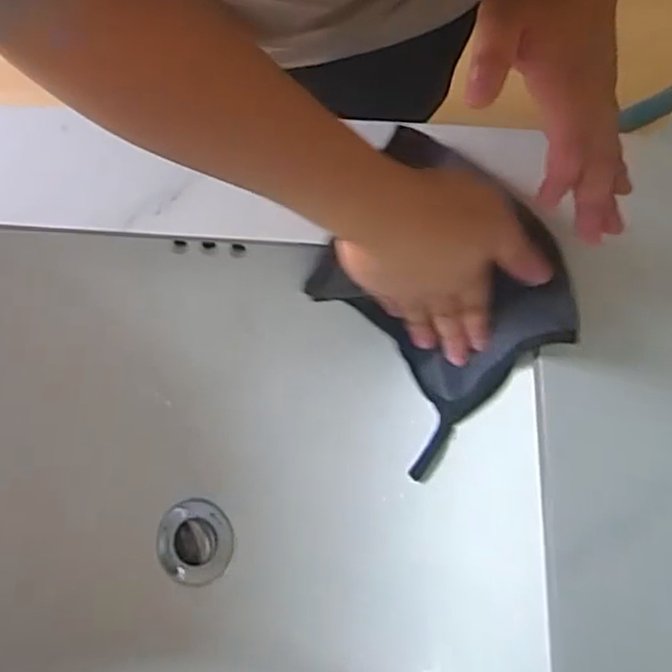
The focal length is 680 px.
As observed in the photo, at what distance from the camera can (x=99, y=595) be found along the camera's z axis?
52.7 centimetres

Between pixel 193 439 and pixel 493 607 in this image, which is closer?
pixel 493 607

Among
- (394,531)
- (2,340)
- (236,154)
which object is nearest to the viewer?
(236,154)

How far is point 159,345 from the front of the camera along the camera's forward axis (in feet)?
1.79

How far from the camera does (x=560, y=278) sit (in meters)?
0.45

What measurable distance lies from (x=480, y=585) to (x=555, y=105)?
30.7 centimetres

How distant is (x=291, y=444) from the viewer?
0.56m

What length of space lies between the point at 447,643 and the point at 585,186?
30.4 centimetres

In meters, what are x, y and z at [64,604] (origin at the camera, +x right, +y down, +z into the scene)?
(-0.197, 0.184, 0.516)

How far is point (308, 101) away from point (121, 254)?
243mm

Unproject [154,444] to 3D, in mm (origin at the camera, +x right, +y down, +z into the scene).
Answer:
(-145, 80, 551)

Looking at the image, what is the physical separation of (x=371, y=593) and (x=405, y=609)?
26 mm

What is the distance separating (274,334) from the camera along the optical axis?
0.56 meters

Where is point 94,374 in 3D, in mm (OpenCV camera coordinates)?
(-190, 28, 530)

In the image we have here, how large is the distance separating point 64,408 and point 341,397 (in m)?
0.21

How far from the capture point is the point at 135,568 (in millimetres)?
540

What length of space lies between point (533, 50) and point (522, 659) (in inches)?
13.90

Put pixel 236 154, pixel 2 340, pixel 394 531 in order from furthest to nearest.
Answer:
pixel 394 531
pixel 2 340
pixel 236 154

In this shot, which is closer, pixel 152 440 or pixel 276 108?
pixel 276 108

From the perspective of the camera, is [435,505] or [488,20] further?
[435,505]

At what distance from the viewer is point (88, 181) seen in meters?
0.44

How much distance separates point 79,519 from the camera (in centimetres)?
52.6

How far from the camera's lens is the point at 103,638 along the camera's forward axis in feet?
1.72
